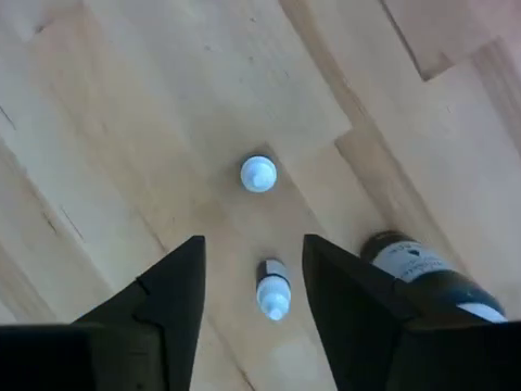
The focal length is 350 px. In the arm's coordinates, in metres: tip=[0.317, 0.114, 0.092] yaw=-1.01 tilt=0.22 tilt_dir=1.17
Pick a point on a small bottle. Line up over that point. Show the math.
Small bottle: at (271, 272)
Spot straight below the gripper: (269, 196)
Gap right in the image ≈ 0.003 m
Gap up in the image ≈ -0.041 m
Image right, in the arm's axes = (cos(yaw), sin(yaw)) = (cos(-1.01), sin(-1.01)) = (0.532, -0.847)
Image up, in the arm's axes = (-sin(yaw), cos(yaw)) = (0.847, 0.532)
Move = gap right · image right + gap up · image up = 0.003 · (0.532, -0.847) + (-0.041) · (0.847, 0.532) = (-0.033, -0.024) m
Target = tip + move = (0.317, 0.114) + (-0.033, -0.024) = (0.284, 0.090) m
Length of the move = √((-0.033)² + (-0.024)²) = 0.041 m
Lined up to begin with (within 0.02 m)? 0.041 ≥ 0.02, so no
